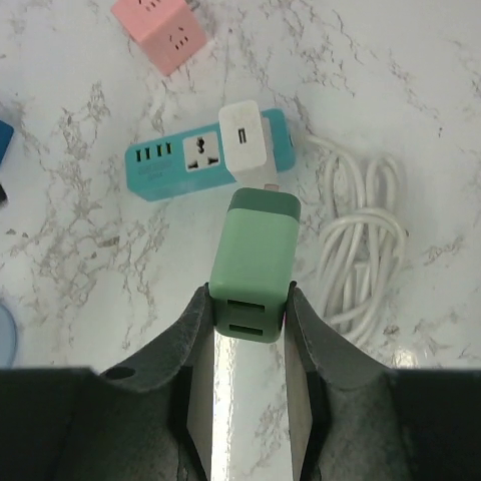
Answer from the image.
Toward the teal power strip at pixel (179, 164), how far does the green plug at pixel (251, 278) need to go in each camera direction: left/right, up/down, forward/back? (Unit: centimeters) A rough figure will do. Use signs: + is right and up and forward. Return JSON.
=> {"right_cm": -7, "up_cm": 8, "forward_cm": 24}
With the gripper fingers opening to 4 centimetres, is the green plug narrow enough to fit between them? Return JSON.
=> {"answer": true}
